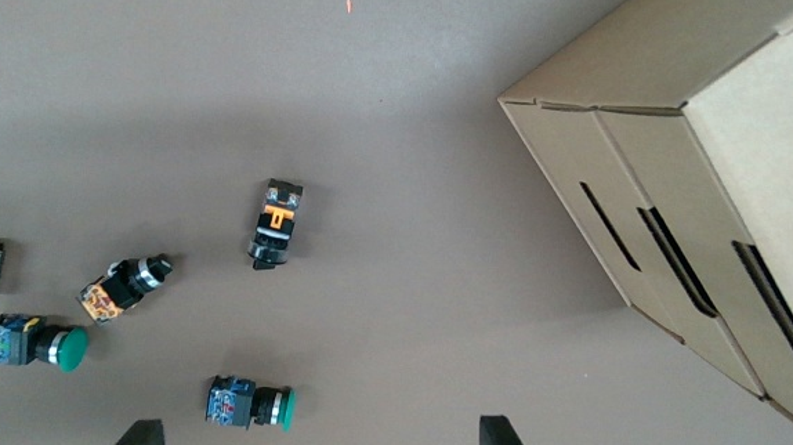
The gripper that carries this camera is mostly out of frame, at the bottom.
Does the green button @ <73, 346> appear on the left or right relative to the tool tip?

left

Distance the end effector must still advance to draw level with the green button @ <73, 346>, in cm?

30.1

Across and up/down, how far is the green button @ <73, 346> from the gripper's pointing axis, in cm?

23.8 to the left and 7.7 down

